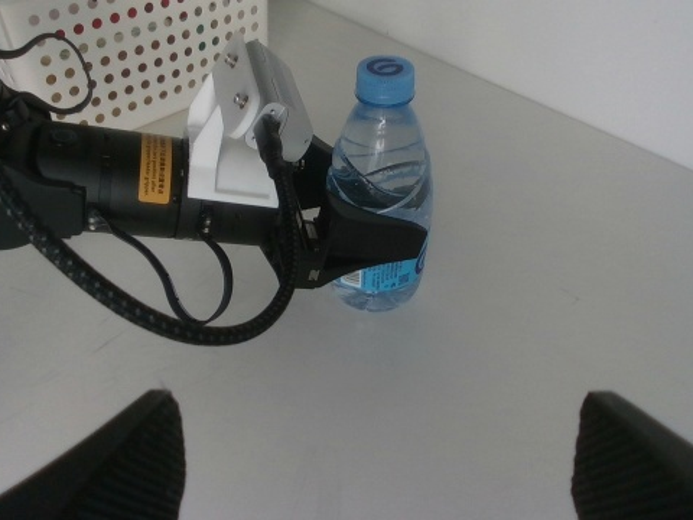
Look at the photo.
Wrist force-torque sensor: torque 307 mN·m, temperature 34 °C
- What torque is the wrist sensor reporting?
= The wrist sensor reports a torque of 307 mN·m.
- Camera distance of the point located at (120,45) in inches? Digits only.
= 21.3
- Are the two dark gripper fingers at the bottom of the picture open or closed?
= Open, spread wide apart
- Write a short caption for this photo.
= A black robot arm grips a clear plastic bottle with a blue cap on a pale surface.
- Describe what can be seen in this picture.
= A black robot arm with a white bracket and dangling cables reaches in from the left to hold a bottle, with a white basket full of holes behind it and two dark fingertips at the bottom edge.
